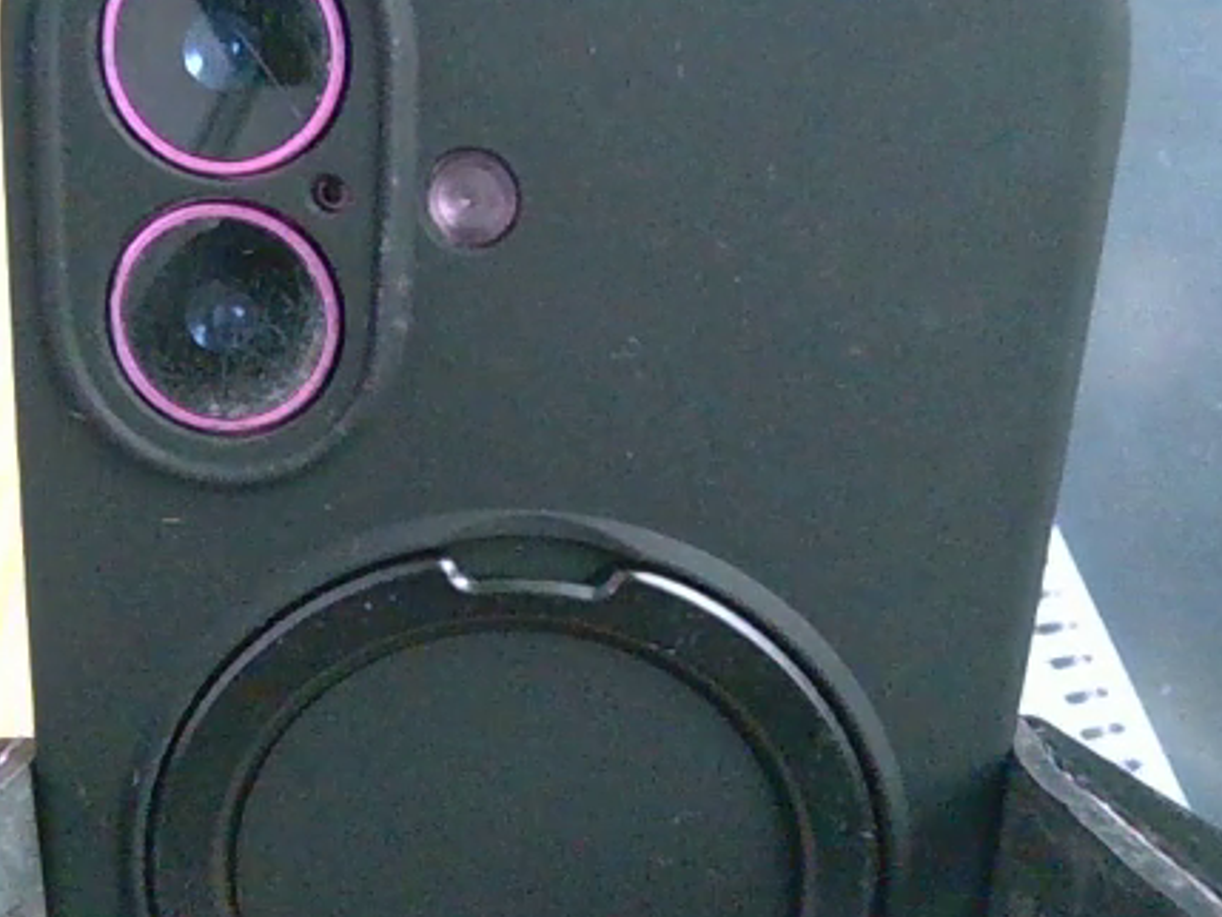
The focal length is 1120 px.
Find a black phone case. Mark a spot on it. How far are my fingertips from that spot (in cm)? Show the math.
Where the fingertips would meet: pixel (520, 802), depth ≈ 9.5 cm
Black phone case: pixel (790, 78), depth ≈ 7.1 cm
Ahead = object depth − fingertip depth = 7.1 − 9.5 = -2.4 cm
Right of the fingertips ≈ 1.7 cm
Down from the fingertips ≈ -5.5 cm
Distance = √(ahead² + right² + down²) = √((-2.4)² + 1.7² + (-5.5)²) = 6.2 cm
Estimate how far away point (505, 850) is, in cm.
8.0
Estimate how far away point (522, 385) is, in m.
0.07
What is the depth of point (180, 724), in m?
0.08
